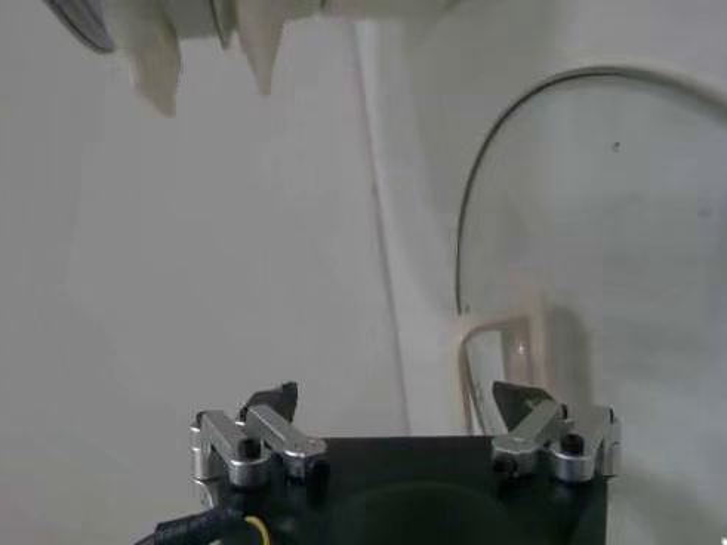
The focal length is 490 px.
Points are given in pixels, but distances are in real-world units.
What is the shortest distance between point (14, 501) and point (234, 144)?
1.599 ft

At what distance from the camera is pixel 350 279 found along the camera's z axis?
2.034ft

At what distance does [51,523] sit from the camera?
570mm

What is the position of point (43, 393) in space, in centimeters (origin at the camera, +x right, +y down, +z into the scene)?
(-36.6, 13.8, 55.5)

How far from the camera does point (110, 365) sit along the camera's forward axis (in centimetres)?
56.7

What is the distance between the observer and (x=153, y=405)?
581 millimetres

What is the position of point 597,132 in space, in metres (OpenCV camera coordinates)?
(0.108, -0.064, 0.224)

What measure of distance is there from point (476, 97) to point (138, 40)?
0.203 metres

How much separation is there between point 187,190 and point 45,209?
0.499 feet

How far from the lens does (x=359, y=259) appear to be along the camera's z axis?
0.620m

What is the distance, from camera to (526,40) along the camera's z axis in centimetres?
26.1

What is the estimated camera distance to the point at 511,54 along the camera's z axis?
276 mm

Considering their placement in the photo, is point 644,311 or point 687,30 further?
point 644,311

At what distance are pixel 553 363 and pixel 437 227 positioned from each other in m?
0.180

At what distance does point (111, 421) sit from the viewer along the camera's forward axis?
0.573 meters

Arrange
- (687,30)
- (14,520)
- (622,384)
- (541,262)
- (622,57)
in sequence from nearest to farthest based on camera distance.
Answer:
(687,30) < (622,57) < (622,384) < (541,262) < (14,520)

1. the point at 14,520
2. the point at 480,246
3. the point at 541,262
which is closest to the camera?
the point at 541,262

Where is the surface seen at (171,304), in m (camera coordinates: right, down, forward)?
(-0.226, 0.037, 0.574)

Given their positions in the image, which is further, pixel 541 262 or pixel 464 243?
pixel 464 243

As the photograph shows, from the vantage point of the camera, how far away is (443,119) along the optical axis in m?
0.379

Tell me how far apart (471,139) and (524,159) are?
2.57 inches

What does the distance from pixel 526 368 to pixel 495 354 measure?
45mm

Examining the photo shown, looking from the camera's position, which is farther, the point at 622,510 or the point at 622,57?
the point at 622,510
